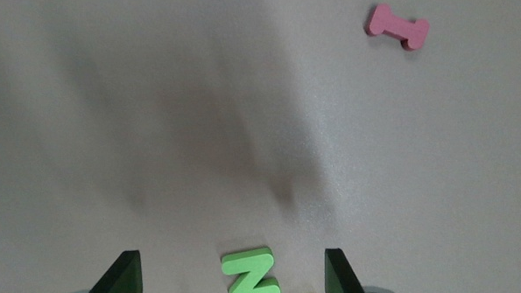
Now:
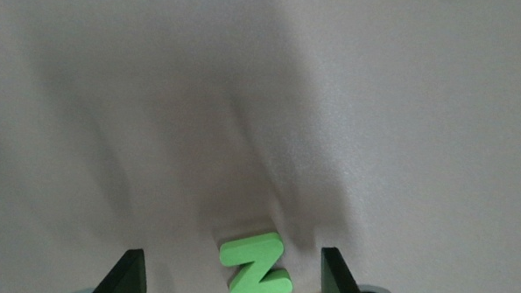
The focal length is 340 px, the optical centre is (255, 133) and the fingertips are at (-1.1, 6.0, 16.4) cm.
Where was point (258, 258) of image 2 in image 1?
[253, 269]
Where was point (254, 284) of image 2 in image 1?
[249, 290]
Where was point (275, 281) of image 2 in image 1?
[266, 287]
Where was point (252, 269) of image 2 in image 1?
[248, 278]
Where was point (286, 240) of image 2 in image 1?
[276, 255]
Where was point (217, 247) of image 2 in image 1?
[220, 259]
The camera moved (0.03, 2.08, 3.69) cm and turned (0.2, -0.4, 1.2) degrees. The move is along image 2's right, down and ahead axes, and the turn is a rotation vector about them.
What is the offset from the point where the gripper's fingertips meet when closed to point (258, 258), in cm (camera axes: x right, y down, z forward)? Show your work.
Match in image 1: (253, 269)
Lens distortion: small
With the camera's turn undone = (253, 269) rotated by (-0.2, 0.4, -1.2) degrees = (258, 270)
Shift in y = 270 - 258 = 12 px
Pixels from centre = 270 - 133 = 137 px
Depth = (focal length * move down - pixels from centre * move ahead) / shift = (340 * 2.08 - 137 * 3.69) / 12 = (707.2 - 505.53) / 12 = 201.67 / 12 = 16.8 cm
Right of the camera = (x - centre x) * depth / focal length = (258 - 255) * 16.8 / 340 = 0.1 cm
Down from the camera = (y - centre y) * depth / focal length = (258 - 133) * 16.8 / 340 = 6.2 cm
From the fingertips = (right, down, depth) - fingertips = (0.1, 6.2, 16.8) - (-1.1, 6.0, 16.4) = (1.2, 0.2, 0.4) cm
Between the fingers? yes
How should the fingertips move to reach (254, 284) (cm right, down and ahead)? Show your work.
Match in image 1: (249, 290)
Lens distortion: small
With the camera's turn undone = (249, 290) rotated by (-0.2, 0.4, -1.2) degrees = (255, 291)
Shift in y = 291 - 284 = 7 px, too small to triangulate
Estimated depth ~ 16.3 cm
Right of the camera = (x - centre x) * depth / focal length = (254 - 255) * 16.3 / 340 = 0.0 cm
Down from the camera = (y - centre y) * depth / focal length = (284 - 133) * 16.3 / 340 = 7.2 cm
From the fingertips = (right, down, depth) - fingertips = (0.0, 7.2, 16.3) - (-1.1, 6.0, 16.4) = (1.1, 1.2, -0.1) cm
Between the fingers? maybe
